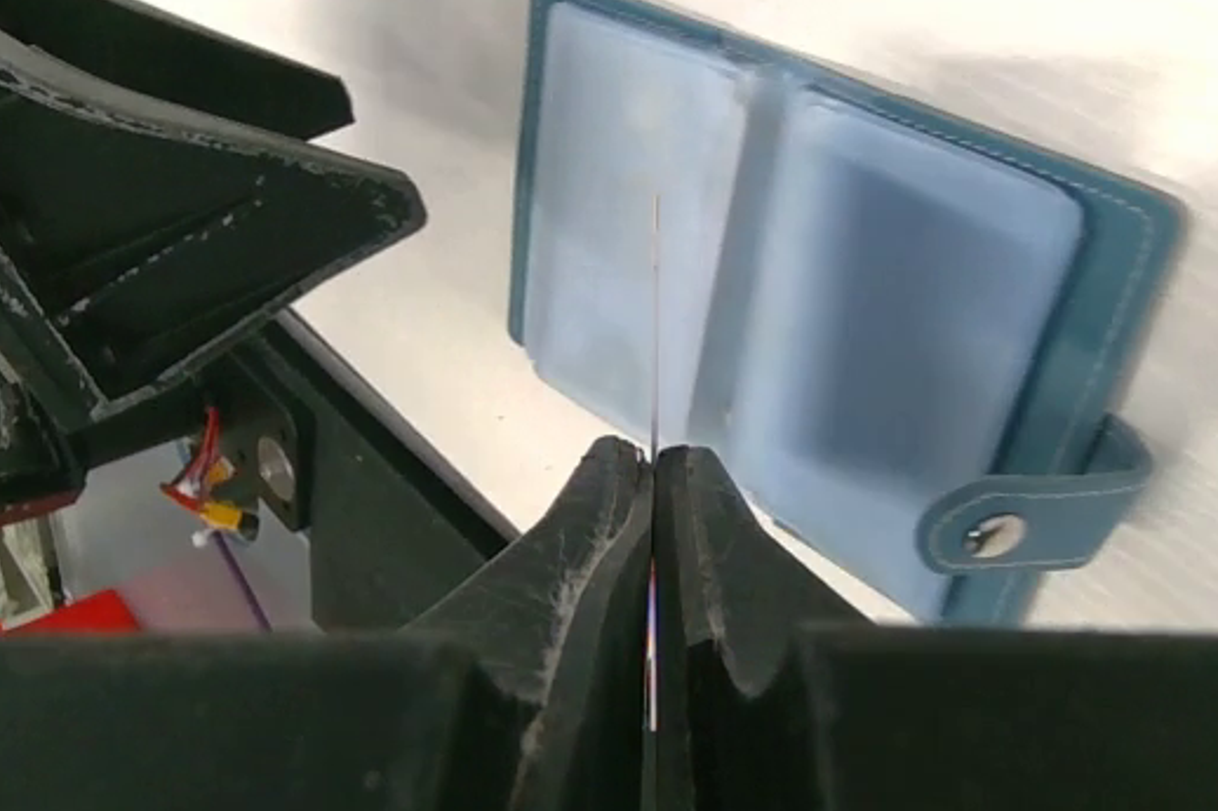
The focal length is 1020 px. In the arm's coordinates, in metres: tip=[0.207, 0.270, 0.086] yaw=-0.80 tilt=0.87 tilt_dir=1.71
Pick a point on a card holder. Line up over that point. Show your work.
Card holder: at (835, 287)
Where the gripper would land: (904, 333)
Offset right in the image ~ -0.016 m
Offset up in the image ~ 0.005 m
Image right, in the arm's axes = (cos(yaw), sin(yaw)) = (cos(-0.80), sin(-0.80)) = (0.697, -0.717)
Image up, in the arm's axes = (-sin(yaw), cos(yaw)) = (0.717, 0.697)
Move = offset right * image right + offset up * image up = -0.016 * (0.697, -0.717) + 0.005 * (0.717, 0.697) = (-0.008, 0.015) m
Goal = tip + move = (0.207, 0.270) + (-0.008, 0.015) = (0.199, 0.285) m
Distance to move = sqrt((-0.008)**2 + 0.015**2) = 0.017 m
Lined up to begin with (within 0.02 m)? 0.017 < 0.02, so yes
